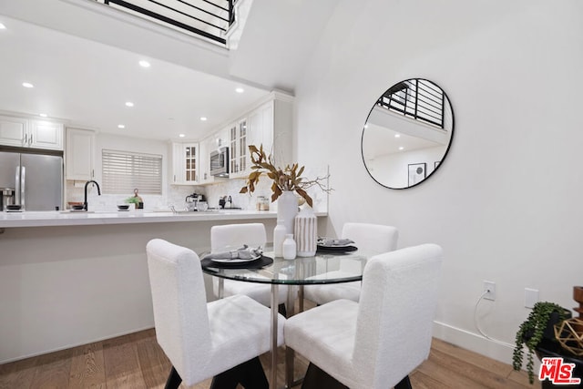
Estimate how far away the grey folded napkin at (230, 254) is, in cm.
139.1
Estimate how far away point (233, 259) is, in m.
1.305
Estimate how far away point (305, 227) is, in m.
1.552
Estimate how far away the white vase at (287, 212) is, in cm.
160.8
